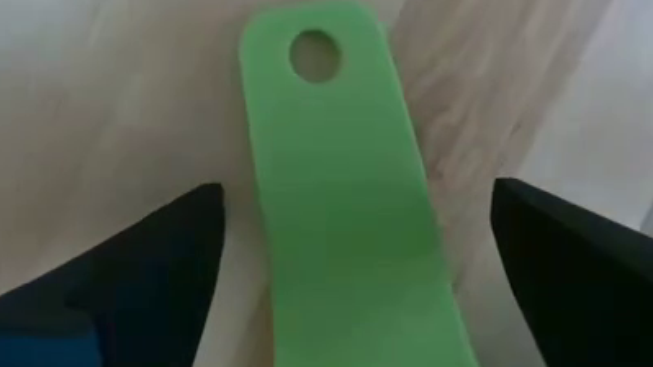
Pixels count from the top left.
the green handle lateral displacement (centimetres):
0.3 right
